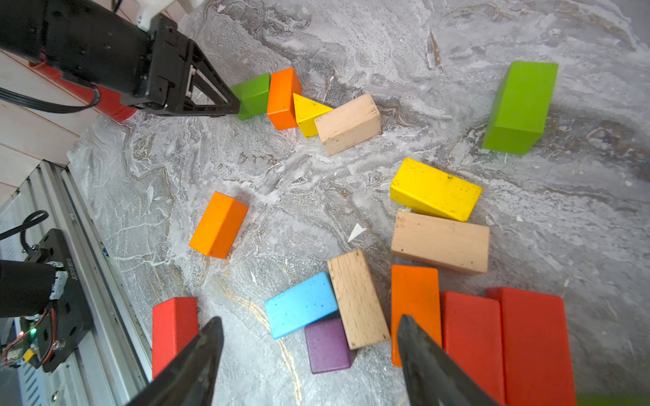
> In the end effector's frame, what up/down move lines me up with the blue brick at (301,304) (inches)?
2.4 down
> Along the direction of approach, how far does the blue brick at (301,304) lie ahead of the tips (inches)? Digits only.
2.5
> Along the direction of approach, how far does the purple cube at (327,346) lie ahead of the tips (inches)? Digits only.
1.6
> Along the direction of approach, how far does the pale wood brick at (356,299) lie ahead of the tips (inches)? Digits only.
2.2
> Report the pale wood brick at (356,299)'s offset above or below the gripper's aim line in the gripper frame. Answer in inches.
1.8 down
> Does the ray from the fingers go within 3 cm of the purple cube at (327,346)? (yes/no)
no
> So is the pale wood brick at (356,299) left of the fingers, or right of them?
right
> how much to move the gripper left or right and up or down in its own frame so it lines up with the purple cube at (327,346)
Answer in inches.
0.4 right, then 2.9 down
